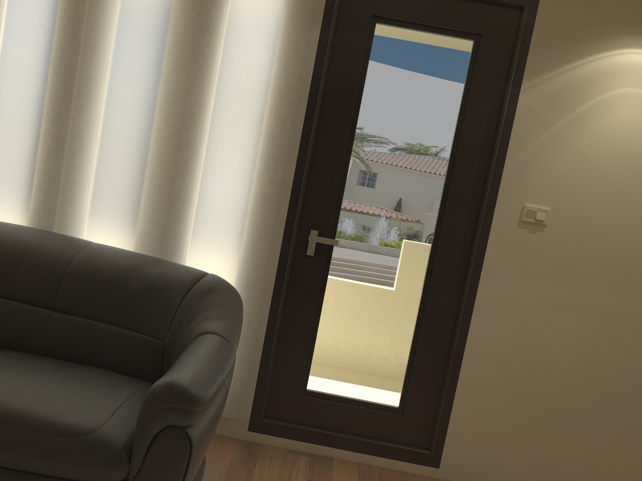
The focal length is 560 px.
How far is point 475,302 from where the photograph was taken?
2.80 meters

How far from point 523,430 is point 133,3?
2894 millimetres

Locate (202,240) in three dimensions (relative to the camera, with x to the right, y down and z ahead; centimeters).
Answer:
(-60, 0, 280)

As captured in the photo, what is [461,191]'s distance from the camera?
2.78m

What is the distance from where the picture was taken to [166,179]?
2.78 metres

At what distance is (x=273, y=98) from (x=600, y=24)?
1.61 meters

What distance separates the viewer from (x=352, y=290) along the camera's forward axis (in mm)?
2869

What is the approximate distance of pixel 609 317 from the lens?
2777mm

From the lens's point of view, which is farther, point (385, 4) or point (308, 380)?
point (308, 380)

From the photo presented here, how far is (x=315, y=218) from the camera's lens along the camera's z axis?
2.81m

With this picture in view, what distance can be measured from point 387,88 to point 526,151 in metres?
0.75

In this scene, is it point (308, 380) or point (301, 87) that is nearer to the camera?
point (301, 87)

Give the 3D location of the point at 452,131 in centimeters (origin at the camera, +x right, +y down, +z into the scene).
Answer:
(66, -55, 279)

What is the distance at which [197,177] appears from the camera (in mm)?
2774

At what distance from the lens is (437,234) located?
111 inches

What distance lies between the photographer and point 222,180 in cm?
277

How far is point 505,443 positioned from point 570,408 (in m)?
0.38

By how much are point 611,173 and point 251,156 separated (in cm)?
177

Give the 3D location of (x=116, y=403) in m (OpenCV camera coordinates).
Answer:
(-0.74, 0.59, 2.02)

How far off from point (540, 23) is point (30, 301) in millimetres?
2678
